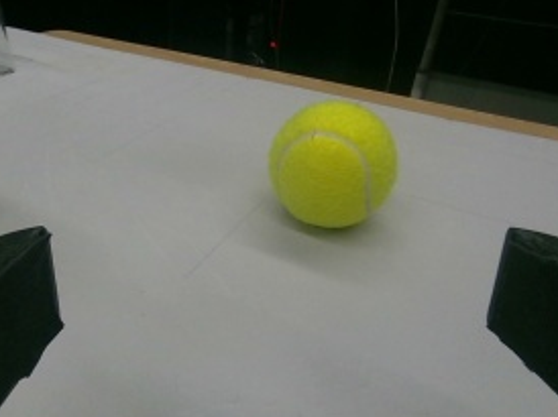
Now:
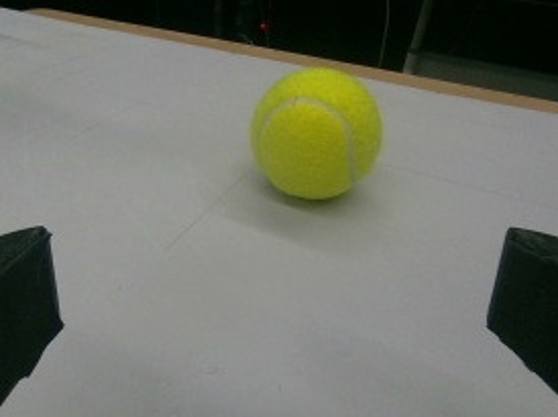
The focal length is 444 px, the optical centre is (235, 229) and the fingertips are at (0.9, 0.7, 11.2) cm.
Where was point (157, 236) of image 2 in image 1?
[177, 263]
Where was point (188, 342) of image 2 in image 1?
[208, 370]
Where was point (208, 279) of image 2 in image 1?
[227, 307]
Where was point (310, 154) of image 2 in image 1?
[328, 186]
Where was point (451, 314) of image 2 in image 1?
[464, 344]
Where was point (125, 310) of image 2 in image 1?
[144, 336]
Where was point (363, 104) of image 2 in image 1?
[380, 138]
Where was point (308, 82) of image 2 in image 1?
[326, 116]
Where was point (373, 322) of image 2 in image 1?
[389, 352]
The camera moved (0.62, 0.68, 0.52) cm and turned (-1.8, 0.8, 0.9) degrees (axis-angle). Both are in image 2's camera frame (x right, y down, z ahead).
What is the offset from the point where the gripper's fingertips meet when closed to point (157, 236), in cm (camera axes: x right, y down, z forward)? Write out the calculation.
Same point in image 1: (177, 263)
Lens distortion: small
Without the rotation = (177, 263) rotated by (1.8, -0.8, -0.9) degrees = (171, 250)
Parallax in x = 171 - 157 = 14 px
Pixels from centre = 171 - 235 = -64 px
Depth = (focal length * move right - pixels from centre * move ahead) / parallax = (444 * 0.62 - (-64) * 0.52) / 14 = (275.28 - (-33.28)) / 14 = 308.56 / 14 = 22.0 cm
Right of the camera = (x - centre x) * depth / focal length = (157 - 235) * 22.0 / 444 = -3.9 cm
Down from the camera = (y - centre y) * depth / focal length = (236 - 229) * 22.0 / 444 = 0.3 cm
From the fingertips = (right, down, depth) - fingertips = (-3.9, 0.3, 22.0) - (0.9, 0.7, 11.2) = (-4.8, -0.4, 10.8) cm
Between the fingers? no
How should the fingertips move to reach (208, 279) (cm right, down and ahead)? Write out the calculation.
Same point in image 1: (227, 307)
Lens distortion: small
Without the rotation = (227, 307) rotated by (1.8, -0.8, -0.9) degrees = (222, 293)
Parallax in x = 222 - 208 = 14 px
Pixels from centre = 222 - 235 = -13 px
Depth = (focal length * move right - pixels from centre * move ahead) / parallax = (444 * 0.62 - (-13) * 0.52) / 14 = (275.28 - (-6.76)) / 14 = 282.04 / 14 = 20.1 cm
Right of the camera = (x - centre x) * depth / focal length = (208 - 235) * 20.1 / 444 = -1.2 cm
Down from the camera = (y - centre y) * depth / focal length = (279 - 229) * 20.1 / 444 = 2.3 cm
From the fingertips = (right, down, depth) - fingertips = (-1.2, 2.3, 20.1) - (0.9, 0.7, 11.2) = (-2.1, 1.6, 8.9) cm
Between the fingers? no
